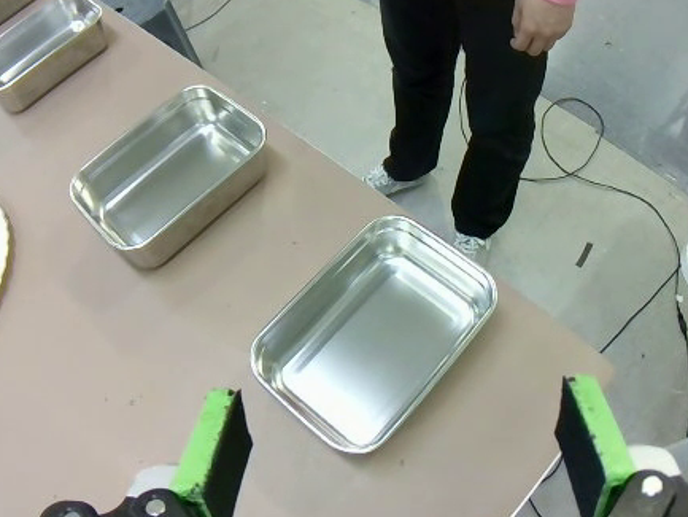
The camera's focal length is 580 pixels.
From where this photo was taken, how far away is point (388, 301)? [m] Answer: 0.505 m
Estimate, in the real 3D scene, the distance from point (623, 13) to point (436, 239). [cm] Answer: 210.9 cm
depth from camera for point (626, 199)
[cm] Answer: 157.7 cm
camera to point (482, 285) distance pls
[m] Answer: 0.452 m
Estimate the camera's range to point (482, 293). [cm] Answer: 45.6 cm
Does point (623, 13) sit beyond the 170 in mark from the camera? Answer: nope
